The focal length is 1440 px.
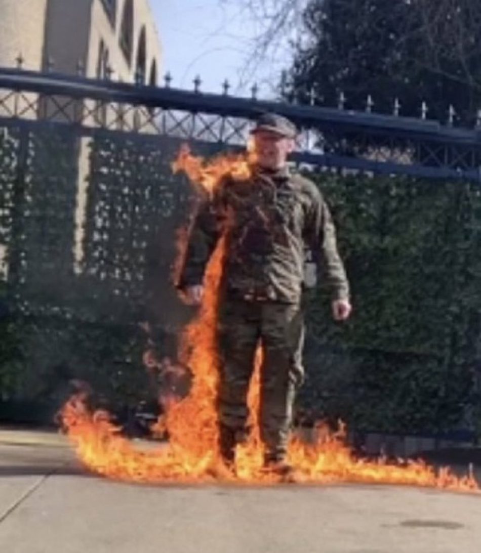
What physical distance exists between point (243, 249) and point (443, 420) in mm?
3729

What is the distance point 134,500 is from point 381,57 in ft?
28.7

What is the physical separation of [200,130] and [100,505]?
4699mm

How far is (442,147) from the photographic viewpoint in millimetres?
10766

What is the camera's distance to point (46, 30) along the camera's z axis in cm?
2092

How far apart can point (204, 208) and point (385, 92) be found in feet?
23.6

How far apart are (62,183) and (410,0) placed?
15.3 ft

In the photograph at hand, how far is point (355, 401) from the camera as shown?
10781 mm

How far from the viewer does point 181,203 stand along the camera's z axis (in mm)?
10625

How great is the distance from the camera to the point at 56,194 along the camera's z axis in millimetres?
10664

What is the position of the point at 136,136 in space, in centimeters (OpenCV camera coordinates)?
(-76, -104, 1062)

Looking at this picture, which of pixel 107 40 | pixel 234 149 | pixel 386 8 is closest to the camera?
pixel 234 149

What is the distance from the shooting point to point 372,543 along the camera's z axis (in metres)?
5.62

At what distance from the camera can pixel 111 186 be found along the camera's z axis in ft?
35.1

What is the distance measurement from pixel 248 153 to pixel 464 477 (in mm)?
2371

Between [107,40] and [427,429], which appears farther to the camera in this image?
[107,40]

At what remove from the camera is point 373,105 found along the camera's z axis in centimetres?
1444

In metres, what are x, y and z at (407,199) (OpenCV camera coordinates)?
(1.23, -0.57, 10.64)

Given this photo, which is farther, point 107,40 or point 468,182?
point 107,40

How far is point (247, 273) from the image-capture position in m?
7.51

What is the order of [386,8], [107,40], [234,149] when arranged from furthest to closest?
[107,40], [386,8], [234,149]

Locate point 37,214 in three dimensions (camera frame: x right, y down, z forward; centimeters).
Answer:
(-150, -46, 1066)
